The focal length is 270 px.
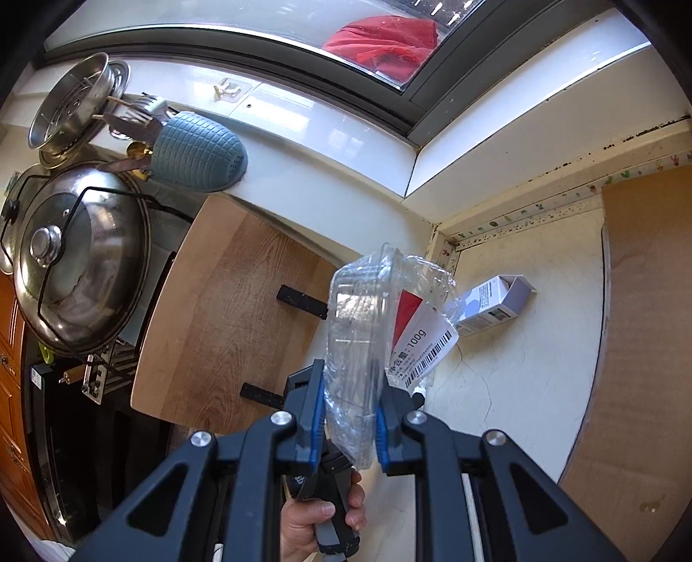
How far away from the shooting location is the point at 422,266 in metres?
0.128

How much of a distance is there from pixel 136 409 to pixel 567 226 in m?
0.548

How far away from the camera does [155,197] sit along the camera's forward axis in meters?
0.300

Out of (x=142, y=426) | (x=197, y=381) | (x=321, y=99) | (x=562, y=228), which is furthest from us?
(x=142, y=426)

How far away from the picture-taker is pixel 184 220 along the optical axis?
13.87 inches

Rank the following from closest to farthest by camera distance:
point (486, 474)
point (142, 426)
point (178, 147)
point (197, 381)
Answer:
1. point (486, 474)
2. point (178, 147)
3. point (197, 381)
4. point (142, 426)

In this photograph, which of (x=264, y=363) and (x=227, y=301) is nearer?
(x=227, y=301)

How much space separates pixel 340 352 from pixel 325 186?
0.307 metres

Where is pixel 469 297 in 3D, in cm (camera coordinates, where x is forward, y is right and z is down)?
(26.7, 13.4, 0.2)

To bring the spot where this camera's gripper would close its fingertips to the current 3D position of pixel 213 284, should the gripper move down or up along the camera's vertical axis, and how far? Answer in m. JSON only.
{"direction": "up", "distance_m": 0.051}

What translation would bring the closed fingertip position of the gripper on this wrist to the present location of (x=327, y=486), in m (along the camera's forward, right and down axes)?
(0.070, -0.019, 0.141)

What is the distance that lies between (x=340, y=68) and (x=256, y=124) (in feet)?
0.565

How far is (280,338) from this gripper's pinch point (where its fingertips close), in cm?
25.2

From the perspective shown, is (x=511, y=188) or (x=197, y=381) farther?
(x=197, y=381)

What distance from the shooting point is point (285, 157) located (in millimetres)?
333

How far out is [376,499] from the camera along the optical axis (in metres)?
0.294

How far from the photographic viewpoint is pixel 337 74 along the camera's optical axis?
1.071 ft

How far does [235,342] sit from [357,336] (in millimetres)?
276

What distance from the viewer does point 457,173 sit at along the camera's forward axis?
0.889 ft

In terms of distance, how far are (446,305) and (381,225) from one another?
0.273 metres

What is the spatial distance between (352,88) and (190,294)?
411 mm

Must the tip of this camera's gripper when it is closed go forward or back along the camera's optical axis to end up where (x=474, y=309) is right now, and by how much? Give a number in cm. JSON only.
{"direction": "forward", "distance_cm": 12.4}

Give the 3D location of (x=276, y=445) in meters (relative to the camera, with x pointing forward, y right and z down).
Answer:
(0.070, -0.022, 0.046)

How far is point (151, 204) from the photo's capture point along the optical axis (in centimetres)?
30.5

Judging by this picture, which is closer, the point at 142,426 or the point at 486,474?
the point at 486,474

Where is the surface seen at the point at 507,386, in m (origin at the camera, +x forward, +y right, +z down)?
(0.212, 0.155, 0.087)

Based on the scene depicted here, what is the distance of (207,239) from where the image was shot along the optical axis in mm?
293
